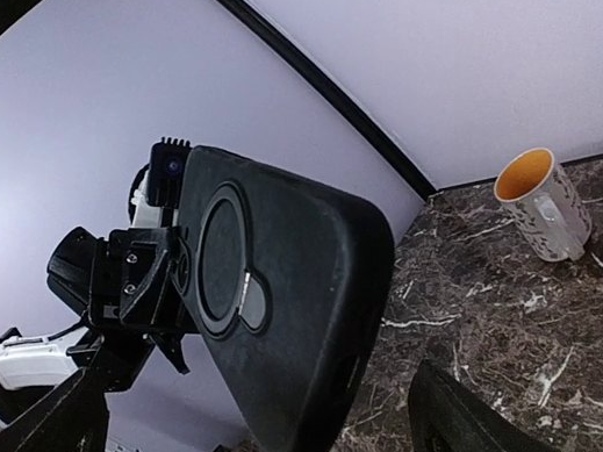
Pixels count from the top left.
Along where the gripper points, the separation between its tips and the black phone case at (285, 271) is 1.7 cm.
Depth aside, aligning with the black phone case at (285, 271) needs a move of 0.6 cm to the right and 2.8 cm up.
